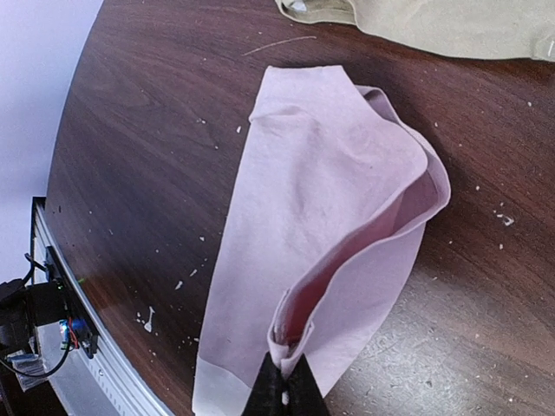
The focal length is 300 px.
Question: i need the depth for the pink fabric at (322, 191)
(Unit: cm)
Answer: Maybe 15.4 cm.

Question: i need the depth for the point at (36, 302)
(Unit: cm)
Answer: Maybe 30.4 cm.

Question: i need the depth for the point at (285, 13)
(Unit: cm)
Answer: Maybe 16.0 cm.

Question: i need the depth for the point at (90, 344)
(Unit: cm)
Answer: Maybe 31.5 cm.

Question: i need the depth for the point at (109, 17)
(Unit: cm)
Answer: Maybe 29.5 cm.

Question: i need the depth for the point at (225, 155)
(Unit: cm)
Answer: Maybe 19.4 cm.

